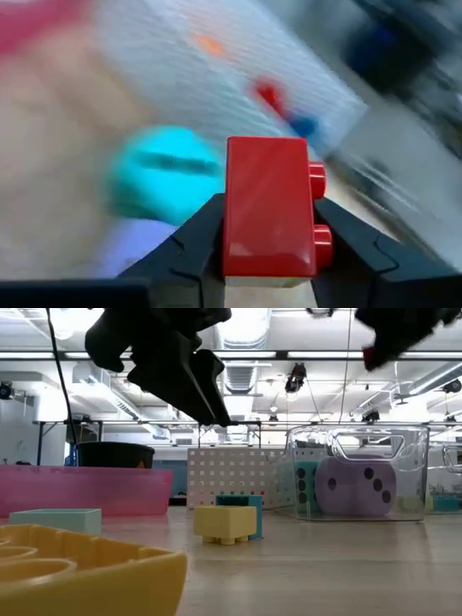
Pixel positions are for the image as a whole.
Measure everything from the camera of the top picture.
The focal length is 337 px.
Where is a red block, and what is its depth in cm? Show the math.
Pixel: (267, 210)
Endpoints: (226, 210), (314, 213)
Size in the image = sqrt((314 - 226)**2 + (213 - 210)**2) = 88 px
Real size ~ 2.0 cm
Depth = focal length * real size / size in the image = 337 * 2.0 / 88 = 7.7 cm
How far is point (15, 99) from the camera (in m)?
0.34
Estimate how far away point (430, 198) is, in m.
2.13
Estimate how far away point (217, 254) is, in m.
0.07
